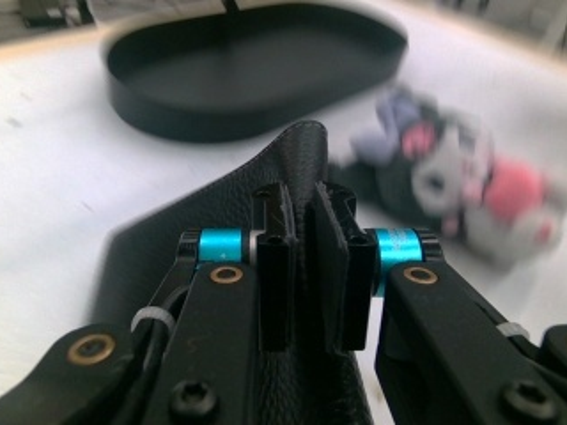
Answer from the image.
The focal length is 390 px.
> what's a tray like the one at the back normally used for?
it's normally used for holding or carrying small items together.
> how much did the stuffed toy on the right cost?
i can't tell its price from a photo.
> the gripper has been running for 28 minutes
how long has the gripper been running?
28 minutes
> please estimate depth for the point at (69, 133)
Give it in inches. A rough figure will do.
~10 inches
> Need depth of the point at (397, 193) from the camera. Give it in inches. A rough figure will do.
~9 inches
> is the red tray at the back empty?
the tray is black, not red, and it looks empty.
